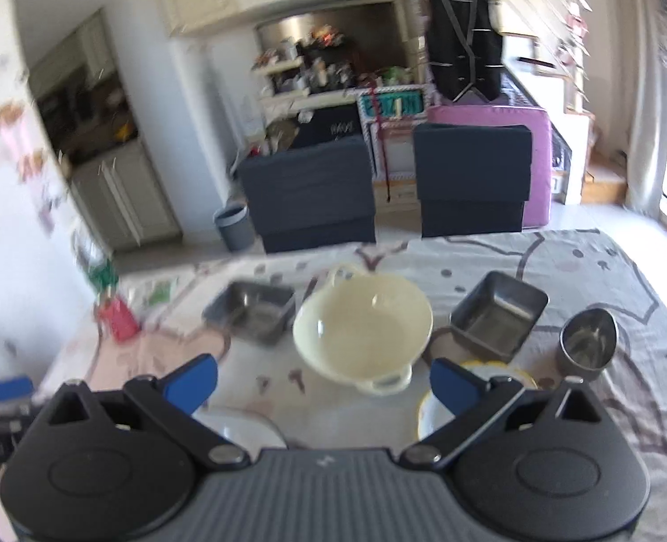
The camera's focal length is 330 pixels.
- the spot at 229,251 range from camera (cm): 218
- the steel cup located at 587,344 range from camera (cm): 35
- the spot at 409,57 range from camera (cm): 181
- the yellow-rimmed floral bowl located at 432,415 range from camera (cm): 33
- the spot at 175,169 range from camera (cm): 202
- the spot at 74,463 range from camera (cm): 4
